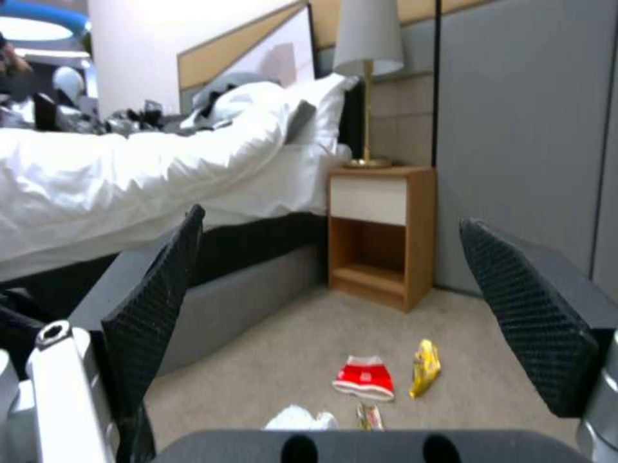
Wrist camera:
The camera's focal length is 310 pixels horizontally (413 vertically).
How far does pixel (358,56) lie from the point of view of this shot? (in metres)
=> Around 1.260 m
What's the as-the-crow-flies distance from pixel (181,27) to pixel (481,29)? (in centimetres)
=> Around 224.5 cm
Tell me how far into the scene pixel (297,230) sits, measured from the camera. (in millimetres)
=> Around 1319 mm
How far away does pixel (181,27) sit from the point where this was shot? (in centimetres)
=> Around 251.7 cm
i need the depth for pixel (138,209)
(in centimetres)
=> Around 78.8 cm
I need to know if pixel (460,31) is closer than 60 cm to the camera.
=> No
